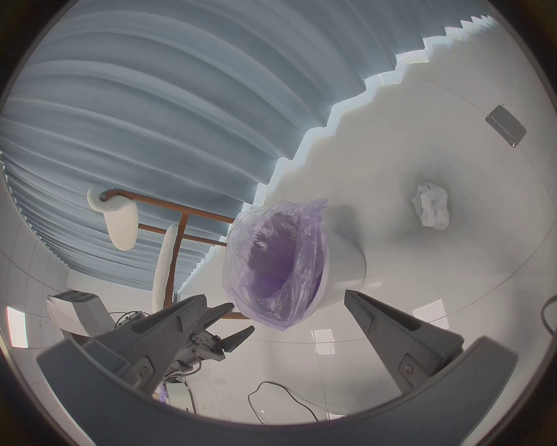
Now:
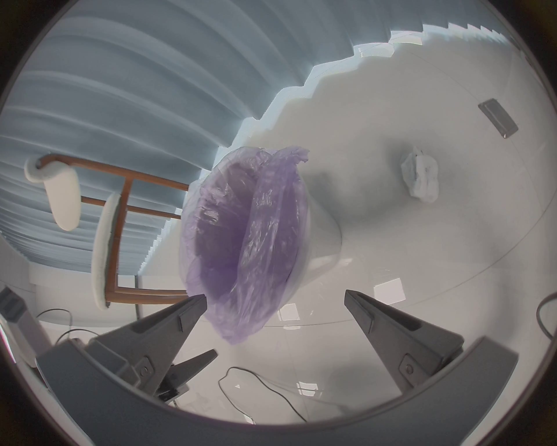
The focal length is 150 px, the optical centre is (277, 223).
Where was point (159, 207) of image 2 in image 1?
[206, 235]
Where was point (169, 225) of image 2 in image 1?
[212, 250]
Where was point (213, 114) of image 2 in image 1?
[251, 157]
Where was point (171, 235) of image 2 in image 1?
[214, 259]
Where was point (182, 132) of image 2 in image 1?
[226, 173]
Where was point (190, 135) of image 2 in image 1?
[233, 175]
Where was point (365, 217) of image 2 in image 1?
[386, 246]
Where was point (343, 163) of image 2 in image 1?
[365, 198]
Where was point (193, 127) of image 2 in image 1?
[236, 169]
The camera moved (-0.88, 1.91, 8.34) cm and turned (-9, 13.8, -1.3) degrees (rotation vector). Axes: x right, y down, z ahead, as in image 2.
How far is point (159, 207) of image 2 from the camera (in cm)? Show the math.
Same point in image 1: (206, 235)
Lens distortion: too large to triangulate
Depth ≈ 80.0 cm
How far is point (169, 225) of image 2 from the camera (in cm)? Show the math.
Same point in image 1: (212, 250)
Lens distortion: too large to triangulate
Depth ≈ 105.6 cm
